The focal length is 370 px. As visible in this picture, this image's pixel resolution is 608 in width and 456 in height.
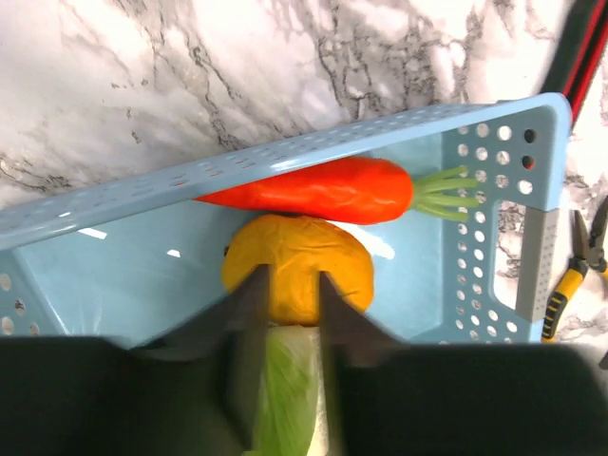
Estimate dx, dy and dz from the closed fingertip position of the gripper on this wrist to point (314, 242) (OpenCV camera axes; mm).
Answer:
(11, -13, 47)

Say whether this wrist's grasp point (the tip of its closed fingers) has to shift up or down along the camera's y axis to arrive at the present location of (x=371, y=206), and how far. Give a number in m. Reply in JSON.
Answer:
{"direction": "up", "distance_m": 0.034}

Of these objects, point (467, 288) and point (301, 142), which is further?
point (467, 288)

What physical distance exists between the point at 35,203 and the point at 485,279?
11.00 inches

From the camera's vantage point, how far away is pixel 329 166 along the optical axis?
0.690 feet

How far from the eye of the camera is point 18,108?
173mm

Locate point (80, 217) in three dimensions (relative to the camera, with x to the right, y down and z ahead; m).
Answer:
(-0.075, -0.005, 0.122)

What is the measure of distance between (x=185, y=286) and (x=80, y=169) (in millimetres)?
89

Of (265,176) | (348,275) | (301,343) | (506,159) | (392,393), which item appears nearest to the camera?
(392,393)

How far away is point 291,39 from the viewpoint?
8.11 inches

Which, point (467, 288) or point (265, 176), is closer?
point (265, 176)

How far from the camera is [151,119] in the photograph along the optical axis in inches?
7.66

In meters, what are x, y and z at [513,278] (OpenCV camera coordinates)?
(0.197, 0.044, 0.352)

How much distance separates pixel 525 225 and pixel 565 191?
0.156 meters

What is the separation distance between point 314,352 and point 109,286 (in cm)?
12.9

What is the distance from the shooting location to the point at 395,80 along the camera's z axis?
236mm

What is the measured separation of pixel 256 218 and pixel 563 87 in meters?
0.243

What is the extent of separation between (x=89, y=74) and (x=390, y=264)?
0.739 ft

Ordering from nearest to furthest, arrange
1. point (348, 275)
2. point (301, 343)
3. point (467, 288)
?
point (301, 343) → point (348, 275) → point (467, 288)

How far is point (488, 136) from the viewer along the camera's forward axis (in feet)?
0.737

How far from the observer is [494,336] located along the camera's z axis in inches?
11.06

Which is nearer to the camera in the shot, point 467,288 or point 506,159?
point 506,159

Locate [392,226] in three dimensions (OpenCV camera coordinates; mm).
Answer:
(63, -4, 273)

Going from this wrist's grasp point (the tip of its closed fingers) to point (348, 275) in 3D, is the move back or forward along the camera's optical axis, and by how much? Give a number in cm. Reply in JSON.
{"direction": "forward", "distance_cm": 5.1}

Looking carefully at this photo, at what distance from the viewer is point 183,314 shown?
0.241 metres

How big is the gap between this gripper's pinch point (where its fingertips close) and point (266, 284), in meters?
0.015

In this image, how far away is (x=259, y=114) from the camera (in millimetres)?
214
